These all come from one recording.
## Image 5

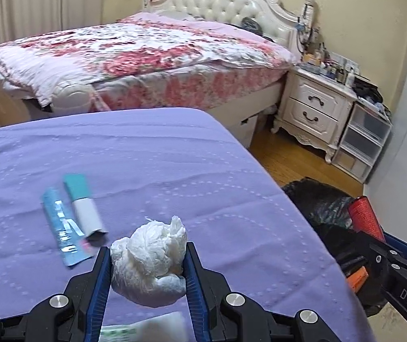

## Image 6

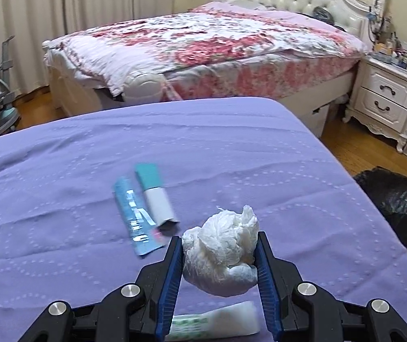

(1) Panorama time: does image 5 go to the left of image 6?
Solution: no
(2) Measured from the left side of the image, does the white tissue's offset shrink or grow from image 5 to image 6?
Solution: grow
